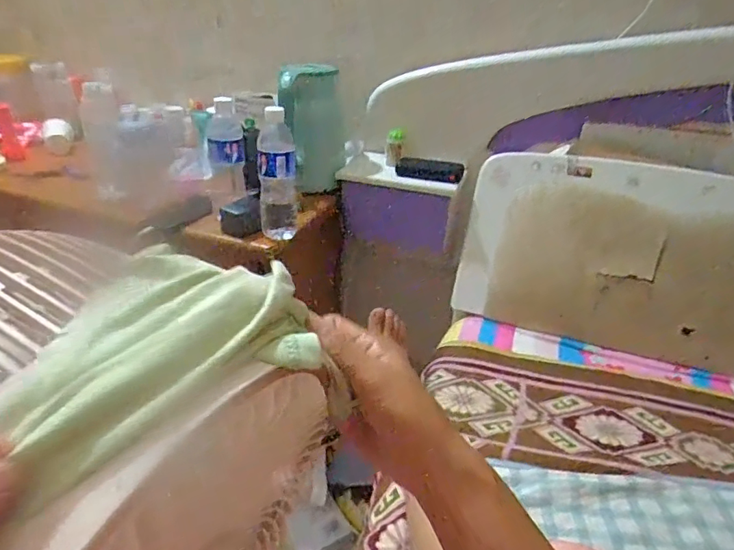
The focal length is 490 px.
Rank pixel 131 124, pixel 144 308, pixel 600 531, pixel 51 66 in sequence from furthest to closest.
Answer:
1. pixel 51 66
2. pixel 131 124
3. pixel 600 531
4. pixel 144 308

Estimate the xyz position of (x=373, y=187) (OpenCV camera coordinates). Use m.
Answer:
(0.014, -0.184, 1.027)

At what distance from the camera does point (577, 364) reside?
3.012ft

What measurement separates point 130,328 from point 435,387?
0.72 metres

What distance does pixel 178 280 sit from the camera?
0.731 ft

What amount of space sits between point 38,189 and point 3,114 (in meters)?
0.21

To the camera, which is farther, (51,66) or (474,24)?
(51,66)

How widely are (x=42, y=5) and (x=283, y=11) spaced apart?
2.184ft

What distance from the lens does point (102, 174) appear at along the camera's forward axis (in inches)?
37.10

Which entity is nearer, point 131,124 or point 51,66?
point 131,124

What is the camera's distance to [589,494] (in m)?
0.68

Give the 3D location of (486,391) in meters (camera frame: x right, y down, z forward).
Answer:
(0.206, 0.201, 0.848)

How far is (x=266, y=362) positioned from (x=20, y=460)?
0.296 ft

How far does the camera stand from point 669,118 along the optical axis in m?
0.93

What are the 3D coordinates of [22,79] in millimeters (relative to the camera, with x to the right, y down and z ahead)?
(-844, -479, 1208)

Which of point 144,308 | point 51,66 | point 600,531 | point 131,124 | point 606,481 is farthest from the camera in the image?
point 51,66

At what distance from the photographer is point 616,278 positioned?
2.999ft

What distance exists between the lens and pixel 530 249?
3.252 ft

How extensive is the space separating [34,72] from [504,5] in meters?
1.03

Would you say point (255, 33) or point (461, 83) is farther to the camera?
point (255, 33)

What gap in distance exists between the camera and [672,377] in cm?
87.9

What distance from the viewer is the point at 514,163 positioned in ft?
3.11

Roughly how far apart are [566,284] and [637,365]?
193mm
